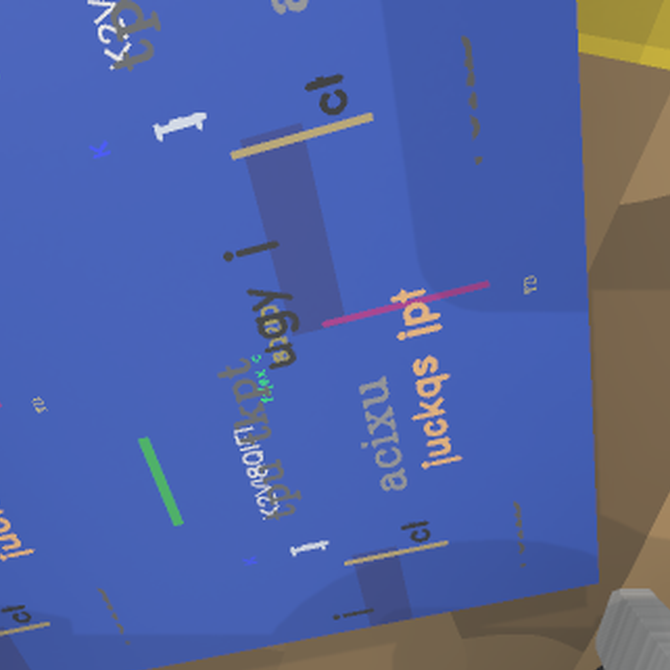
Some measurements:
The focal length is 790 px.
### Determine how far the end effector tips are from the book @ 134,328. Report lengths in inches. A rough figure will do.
Approx. 2 inches

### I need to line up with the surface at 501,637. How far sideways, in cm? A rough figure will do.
Right by 4 centimetres

